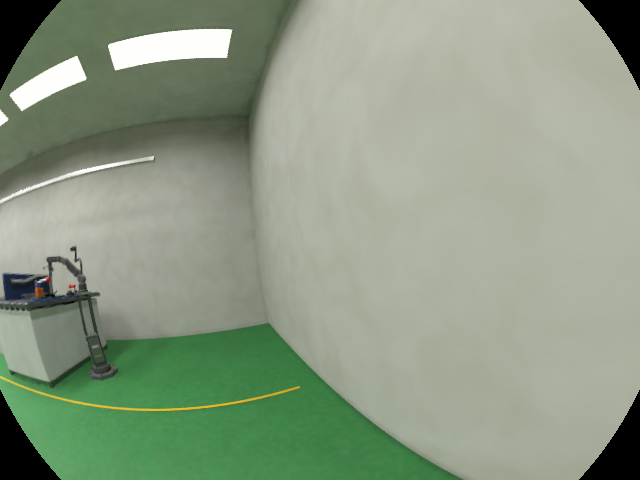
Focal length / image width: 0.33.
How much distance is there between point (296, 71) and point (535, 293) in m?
1.926

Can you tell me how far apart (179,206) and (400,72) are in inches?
141.84

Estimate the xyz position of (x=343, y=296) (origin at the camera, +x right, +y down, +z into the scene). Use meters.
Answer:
(0.121, 0.290, 1.061)

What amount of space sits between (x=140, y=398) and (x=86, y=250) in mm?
3056

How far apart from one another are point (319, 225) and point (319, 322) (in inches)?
26.18

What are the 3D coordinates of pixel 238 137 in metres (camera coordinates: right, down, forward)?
(-1.575, -1.981, 3.579)

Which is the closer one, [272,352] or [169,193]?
[272,352]

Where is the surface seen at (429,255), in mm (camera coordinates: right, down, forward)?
(327, 46, 577)

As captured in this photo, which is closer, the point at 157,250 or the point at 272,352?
the point at 272,352

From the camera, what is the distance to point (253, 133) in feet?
10.420

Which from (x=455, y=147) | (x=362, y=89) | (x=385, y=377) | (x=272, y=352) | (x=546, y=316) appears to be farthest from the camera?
(x=272, y=352)

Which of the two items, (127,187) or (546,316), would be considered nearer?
(546,316)

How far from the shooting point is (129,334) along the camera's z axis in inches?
89.90

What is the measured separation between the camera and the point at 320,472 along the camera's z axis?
21.30 inches

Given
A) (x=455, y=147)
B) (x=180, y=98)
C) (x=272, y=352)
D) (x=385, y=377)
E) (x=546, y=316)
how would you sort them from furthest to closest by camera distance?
1. (x=180, y=98)
2. (x=272, y=352)
3. (x=385, y=377)
4. (x=455, y=147)
5. (x=546, y=316)

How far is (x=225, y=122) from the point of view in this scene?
349.4cm

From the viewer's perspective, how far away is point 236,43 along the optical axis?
1888 millimetres

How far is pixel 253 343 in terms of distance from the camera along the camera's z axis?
7.964 feet

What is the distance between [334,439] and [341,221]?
1167mm

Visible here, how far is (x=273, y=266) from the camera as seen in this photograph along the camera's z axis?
2.455 meters

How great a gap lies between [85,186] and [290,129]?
13.761ft

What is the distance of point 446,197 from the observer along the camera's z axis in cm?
50.3

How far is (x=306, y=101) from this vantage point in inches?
48.16
